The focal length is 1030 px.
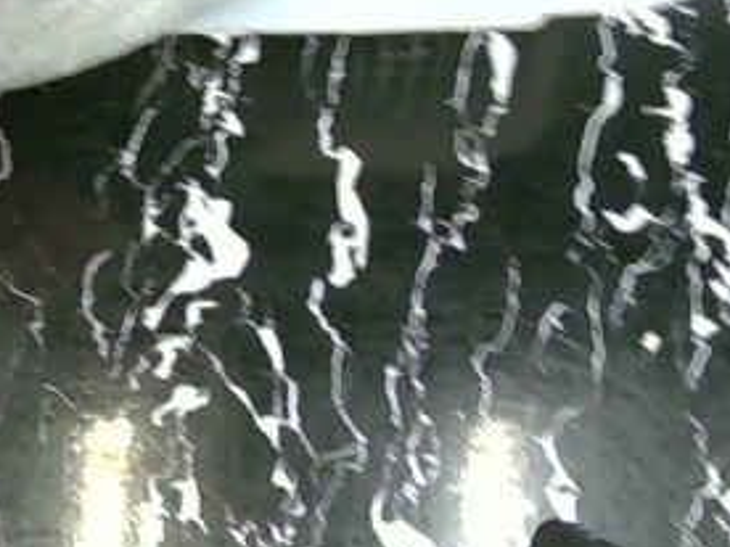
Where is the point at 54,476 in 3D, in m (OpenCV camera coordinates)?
(-0.120, 0.078, 0.385)

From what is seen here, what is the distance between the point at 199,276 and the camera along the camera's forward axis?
0.40 meters

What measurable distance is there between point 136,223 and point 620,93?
0.19 meters

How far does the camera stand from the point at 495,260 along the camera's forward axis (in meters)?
0.41

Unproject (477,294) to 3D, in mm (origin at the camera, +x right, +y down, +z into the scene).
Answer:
(42, 9, 406)

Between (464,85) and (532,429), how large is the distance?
0.14 metres

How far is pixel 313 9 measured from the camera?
0.30 metres

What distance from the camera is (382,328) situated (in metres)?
0.40

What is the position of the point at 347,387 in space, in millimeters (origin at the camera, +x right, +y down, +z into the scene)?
(-7, 44, 399)

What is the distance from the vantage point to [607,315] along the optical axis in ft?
1.35

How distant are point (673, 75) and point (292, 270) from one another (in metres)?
0.16

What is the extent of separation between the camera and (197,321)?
39.6 cm

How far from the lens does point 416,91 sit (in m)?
0.41

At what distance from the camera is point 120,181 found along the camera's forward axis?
398mm

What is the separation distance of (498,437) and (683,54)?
0.16 metres

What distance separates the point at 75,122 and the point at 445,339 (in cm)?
16.6

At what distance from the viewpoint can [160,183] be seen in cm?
39.9

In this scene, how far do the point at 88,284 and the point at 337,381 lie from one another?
103 millimetres
